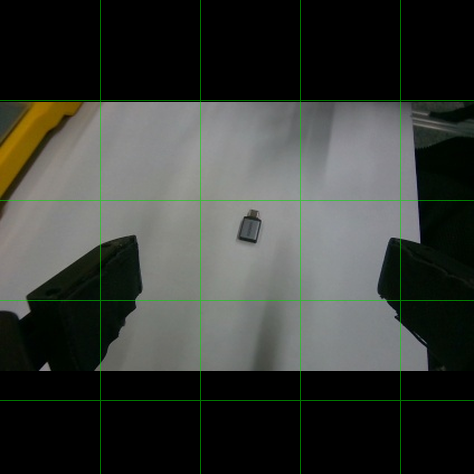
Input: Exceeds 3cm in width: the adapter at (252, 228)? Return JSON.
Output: {"answer": false}
